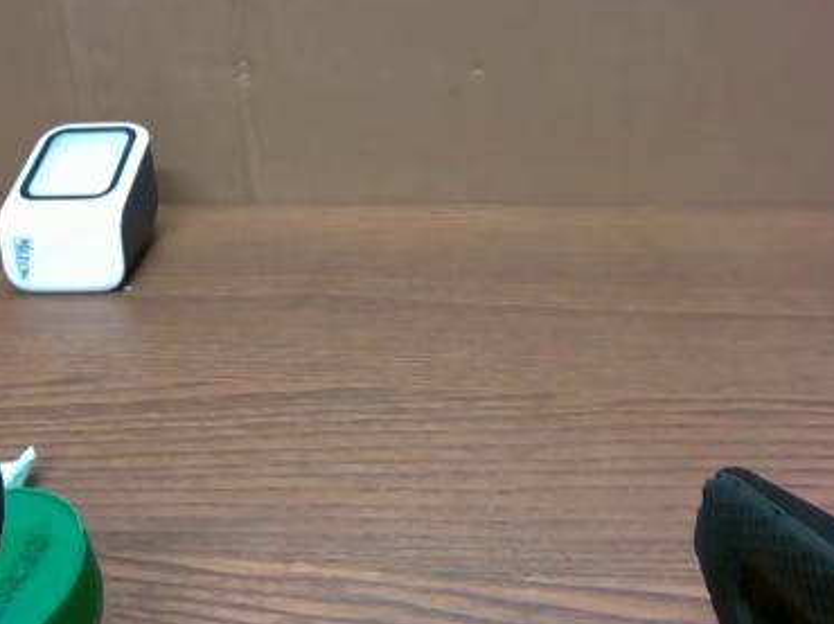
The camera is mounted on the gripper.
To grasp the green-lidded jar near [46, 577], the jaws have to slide left.
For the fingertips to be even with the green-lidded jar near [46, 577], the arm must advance 7.5 centimetres.
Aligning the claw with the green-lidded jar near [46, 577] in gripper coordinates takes 8.7 centimetres to the left and 10.3 centimetres down.
